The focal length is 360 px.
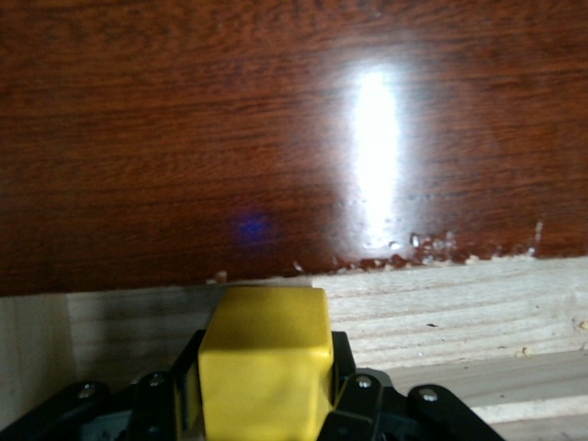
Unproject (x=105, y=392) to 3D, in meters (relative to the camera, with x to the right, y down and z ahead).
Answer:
(-0.059, 0.053, 0.108)

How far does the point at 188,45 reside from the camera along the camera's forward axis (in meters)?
0.09

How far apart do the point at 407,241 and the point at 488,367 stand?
0.14 metres

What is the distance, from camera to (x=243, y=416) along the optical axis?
0.13m

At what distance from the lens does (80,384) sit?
0.11 metres

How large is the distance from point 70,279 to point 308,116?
0.08 meters

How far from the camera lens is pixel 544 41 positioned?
98 millimetres

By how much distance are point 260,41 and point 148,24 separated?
2.9 cm

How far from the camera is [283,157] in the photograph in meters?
0.10

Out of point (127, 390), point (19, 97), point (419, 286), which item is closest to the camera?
point (19, 97)

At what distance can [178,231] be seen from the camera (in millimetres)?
95

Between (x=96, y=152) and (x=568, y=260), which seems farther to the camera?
(x=568, y=260)

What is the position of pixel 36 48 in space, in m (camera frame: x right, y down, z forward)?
(-0.067, -0.044, 0.090)

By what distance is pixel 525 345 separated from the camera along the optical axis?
7.80 inches

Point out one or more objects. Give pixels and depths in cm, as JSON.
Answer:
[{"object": "dark polished box wall", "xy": [275, 138], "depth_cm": 9.5}, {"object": "yellow block", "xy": [265, 364], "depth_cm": 12.6}]

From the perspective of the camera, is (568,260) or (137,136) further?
(568,260)

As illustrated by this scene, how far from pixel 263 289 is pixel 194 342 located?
1.62 inches

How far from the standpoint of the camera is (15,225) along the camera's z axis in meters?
0.09
